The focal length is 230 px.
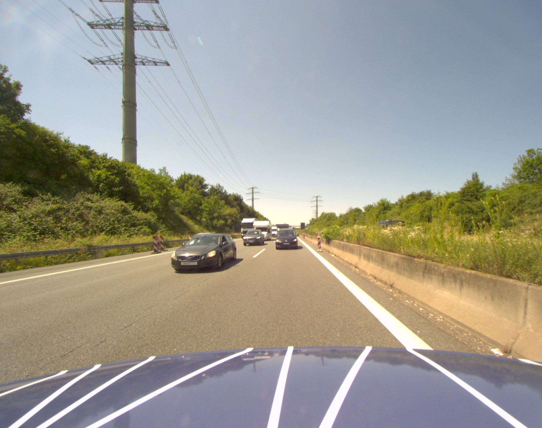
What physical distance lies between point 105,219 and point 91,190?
4986mm

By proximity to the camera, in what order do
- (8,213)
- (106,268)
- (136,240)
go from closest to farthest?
(106,268)
(8,213)
(136,240)

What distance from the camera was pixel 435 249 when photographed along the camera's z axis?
4525 mm

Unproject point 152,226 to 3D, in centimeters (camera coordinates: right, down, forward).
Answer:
(-1393, 157, 2891)

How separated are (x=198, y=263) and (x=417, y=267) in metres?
7.06

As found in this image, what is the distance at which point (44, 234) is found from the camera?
17040 millimetres

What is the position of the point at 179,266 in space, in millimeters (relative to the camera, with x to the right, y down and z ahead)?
(-3272, 1964, 8632)

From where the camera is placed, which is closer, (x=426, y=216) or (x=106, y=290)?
(x=106, y=290)

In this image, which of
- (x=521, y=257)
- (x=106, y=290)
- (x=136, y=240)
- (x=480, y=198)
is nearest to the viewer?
(x=521, y=257)

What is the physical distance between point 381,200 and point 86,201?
71.9 metres

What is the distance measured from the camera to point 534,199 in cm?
2381

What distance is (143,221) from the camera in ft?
90.3

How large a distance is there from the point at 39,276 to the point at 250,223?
35.8 m

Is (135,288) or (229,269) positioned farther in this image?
(229,269)

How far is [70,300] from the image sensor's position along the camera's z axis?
6.25 meters

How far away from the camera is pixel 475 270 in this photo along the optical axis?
3.36 m

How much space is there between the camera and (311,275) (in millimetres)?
7895

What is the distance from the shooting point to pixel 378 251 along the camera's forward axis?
290 inches

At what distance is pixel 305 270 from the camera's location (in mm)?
9017

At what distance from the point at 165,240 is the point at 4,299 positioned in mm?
18747

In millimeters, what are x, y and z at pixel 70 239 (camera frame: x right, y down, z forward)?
(-14422, 1972, 18131)

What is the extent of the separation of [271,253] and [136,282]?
362 inches

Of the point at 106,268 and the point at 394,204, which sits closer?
the point at 106,268
